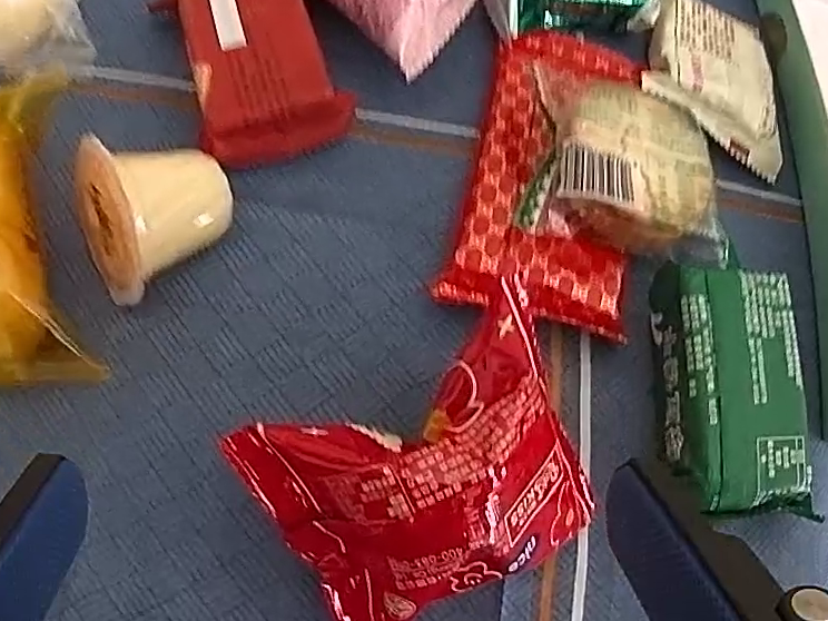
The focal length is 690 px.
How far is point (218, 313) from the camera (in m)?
0.19
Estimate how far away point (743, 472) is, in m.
0.16
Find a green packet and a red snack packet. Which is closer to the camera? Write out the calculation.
Green packet: pixel (730, 396), depth: about 16.3 cm
Red snack packet: pixel (396, 528), depth: about 13.1 cm
Compare the depths: 13.1 < 16.3
Answer: red snack packet
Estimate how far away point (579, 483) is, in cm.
16.3
